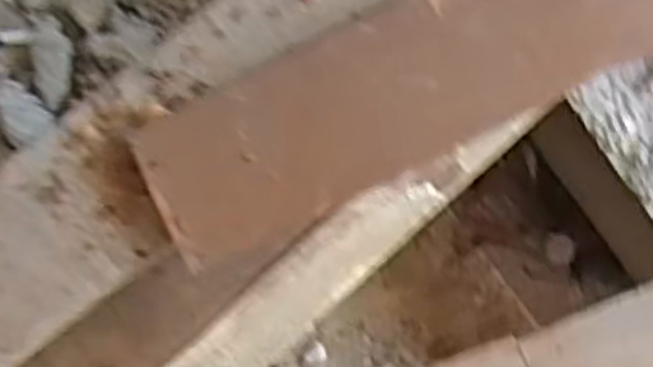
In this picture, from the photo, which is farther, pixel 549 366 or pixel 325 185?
pixel 325 185

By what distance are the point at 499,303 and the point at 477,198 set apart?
0.109 m

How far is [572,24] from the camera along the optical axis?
661 mm

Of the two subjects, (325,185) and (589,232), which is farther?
(589,232)

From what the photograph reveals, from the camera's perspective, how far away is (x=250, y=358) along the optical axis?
65.2cm

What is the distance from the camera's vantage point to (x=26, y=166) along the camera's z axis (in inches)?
27.19

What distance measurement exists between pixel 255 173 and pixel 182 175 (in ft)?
0.169

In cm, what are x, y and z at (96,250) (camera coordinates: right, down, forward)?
(-17.0, 4.9, 69.4)

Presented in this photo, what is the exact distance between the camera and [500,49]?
0.668m

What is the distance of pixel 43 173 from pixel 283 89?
0.188 metres

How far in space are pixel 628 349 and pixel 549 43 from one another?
0.768ft

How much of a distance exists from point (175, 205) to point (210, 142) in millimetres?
51

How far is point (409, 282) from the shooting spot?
3.192ft

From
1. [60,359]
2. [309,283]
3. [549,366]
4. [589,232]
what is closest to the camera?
[549,366]

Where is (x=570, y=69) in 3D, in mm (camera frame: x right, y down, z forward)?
(171, -80, 675)

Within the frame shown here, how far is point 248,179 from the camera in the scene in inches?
25.94

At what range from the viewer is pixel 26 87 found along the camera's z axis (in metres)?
0.985

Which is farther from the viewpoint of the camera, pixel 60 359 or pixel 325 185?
pixel 60 359

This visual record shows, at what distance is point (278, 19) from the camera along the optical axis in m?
0.686

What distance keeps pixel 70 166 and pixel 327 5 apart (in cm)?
22.2

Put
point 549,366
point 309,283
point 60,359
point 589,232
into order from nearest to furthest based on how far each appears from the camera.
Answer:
point 549,366, point 309,283, point 60,359, point 589,232

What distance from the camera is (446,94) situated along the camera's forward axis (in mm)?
673

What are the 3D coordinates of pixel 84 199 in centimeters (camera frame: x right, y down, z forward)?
(-17.9, 1.2, 69.6)
